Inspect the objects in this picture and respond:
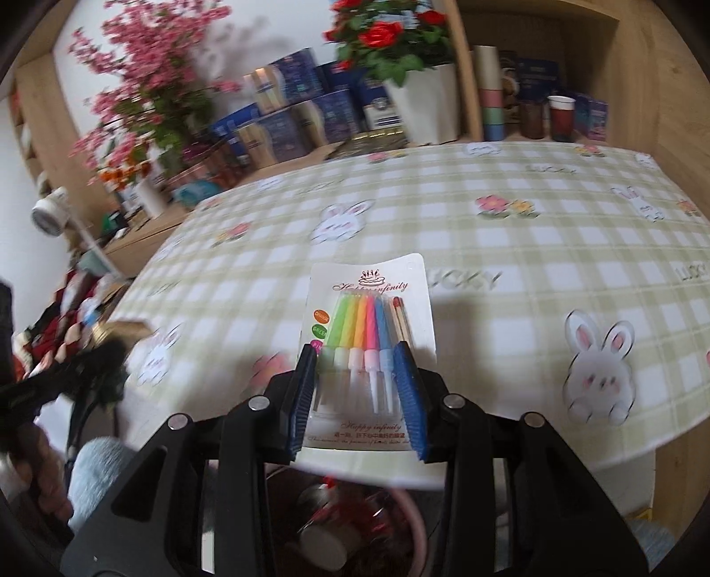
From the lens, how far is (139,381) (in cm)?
26.5

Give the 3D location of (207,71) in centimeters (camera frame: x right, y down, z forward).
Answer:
(-59.8, -86.0, 72.4)

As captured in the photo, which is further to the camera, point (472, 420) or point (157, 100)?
point (157, 100)

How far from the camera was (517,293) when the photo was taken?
21.1 cm

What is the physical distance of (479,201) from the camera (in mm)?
318

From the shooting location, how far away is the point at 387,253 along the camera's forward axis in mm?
295

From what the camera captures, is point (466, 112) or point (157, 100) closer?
point (466, 112)

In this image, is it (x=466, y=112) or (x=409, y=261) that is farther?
(x=466, y=112)

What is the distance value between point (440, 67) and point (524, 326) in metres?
0.52

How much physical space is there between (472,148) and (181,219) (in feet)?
3.08

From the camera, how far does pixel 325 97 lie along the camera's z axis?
25.93 inches

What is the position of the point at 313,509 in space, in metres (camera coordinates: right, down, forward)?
(-0.070, 0.374, 0.336)

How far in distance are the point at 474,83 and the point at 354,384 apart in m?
0.58

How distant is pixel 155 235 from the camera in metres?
0.91

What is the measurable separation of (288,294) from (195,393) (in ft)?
0.50

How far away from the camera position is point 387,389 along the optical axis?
0.12 m

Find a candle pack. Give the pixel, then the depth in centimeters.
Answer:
[372, 319], 13.7 centimeters

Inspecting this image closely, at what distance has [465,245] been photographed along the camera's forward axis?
270 mm

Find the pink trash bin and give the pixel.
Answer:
(413, 524)
